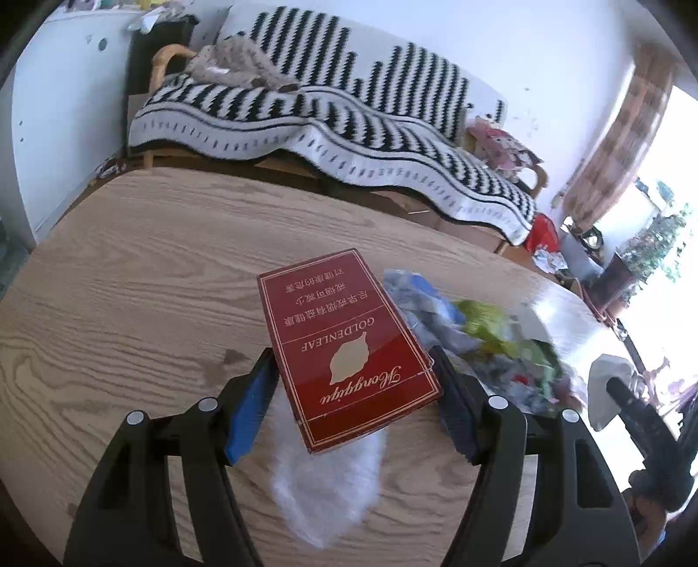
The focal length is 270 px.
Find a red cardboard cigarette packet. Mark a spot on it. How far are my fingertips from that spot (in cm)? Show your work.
Where the fingertips would meet: at (349, 352), depth ≈ 13.1 cm
Red cardboard cigarette packet: at (354, 369), depth ≈ 9.7 cm
Forward = object depth − fingertip depth = 9.7 − 13.1 = -3.4 cm
Right of the fingertips ≈ 0.2 cm
Down from the fingertips ≈ -0.2 cm
Distance = √(forward² + right² + down²) = √((-3.4)² + 0.2² + (-0.2)²) = 3.4 cm
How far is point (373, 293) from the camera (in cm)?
12.2
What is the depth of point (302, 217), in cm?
34.7
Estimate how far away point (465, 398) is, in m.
0.076
